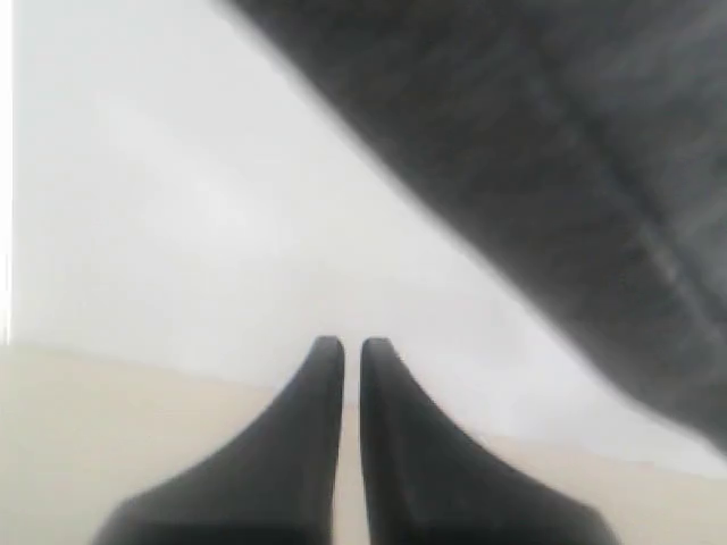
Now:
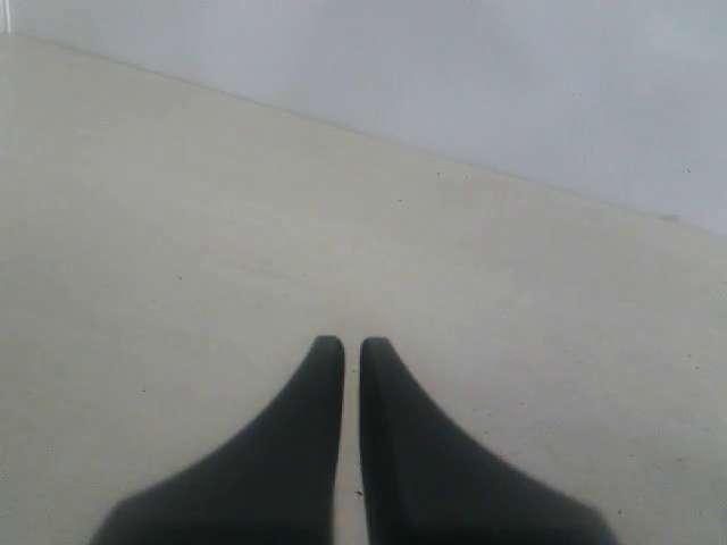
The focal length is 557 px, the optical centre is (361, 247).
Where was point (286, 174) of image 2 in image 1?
hidden
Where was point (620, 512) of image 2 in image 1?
out of view
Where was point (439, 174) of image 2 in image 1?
hidden
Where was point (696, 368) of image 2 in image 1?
out of view
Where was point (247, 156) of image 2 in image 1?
hidden
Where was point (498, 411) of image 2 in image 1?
out of view
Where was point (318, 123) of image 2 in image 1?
hidden
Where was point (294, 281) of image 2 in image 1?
out of view
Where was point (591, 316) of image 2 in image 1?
out of view
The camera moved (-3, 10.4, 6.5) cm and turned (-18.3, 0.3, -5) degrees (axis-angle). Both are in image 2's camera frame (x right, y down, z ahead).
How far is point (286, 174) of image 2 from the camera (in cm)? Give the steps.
Same point in image 1: hidden, so can't triangulate
Estimated depth ≈ 53.3 cm
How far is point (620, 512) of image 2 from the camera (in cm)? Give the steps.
Same point in image 1: out of view, so can't triangulate
Estimated depth ≈ 31.4 cm
